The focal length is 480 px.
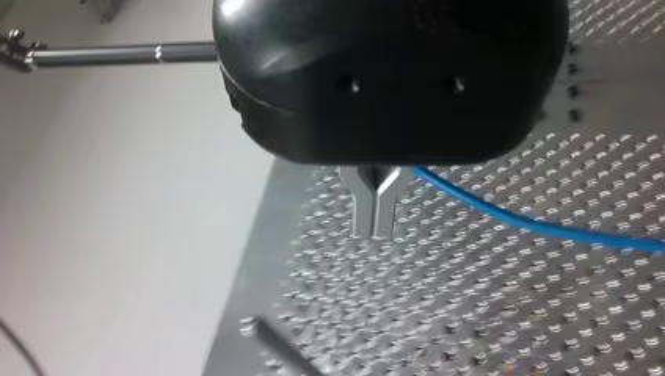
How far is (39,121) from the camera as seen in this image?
66.4 cm

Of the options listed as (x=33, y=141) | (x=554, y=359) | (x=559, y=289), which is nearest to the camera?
(x=554, y=359)

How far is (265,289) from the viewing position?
0.415 meters

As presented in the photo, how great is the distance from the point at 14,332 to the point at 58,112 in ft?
1.098

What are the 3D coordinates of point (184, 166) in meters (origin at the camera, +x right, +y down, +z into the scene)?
(-0.176, -0.041, 0.547)

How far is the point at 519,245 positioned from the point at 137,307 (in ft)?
1.124

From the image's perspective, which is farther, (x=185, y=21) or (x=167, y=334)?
(x=185, y=21)

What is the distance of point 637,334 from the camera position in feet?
1.071

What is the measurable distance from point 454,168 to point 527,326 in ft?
0.503

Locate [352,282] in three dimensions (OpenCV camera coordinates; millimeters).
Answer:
(12, 67, 398)

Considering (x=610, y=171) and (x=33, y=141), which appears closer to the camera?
(x=610, y=171)

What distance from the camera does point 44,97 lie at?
692mm

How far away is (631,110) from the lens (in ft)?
1.391

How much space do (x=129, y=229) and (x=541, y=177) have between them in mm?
410

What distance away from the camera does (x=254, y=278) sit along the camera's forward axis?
42.4 cm

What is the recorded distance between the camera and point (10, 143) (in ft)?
2.132

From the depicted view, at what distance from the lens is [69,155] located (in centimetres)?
61.1

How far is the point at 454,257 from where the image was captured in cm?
38.9

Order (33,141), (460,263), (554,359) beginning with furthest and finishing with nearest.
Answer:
(33,141) → (460,263) → (554,359)

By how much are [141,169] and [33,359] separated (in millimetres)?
227

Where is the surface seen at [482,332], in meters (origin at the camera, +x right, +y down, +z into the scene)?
(0.106, 0.096, 0.351)

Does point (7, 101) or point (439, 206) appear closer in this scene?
point (439, 206)

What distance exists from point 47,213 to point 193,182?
185 millimetres
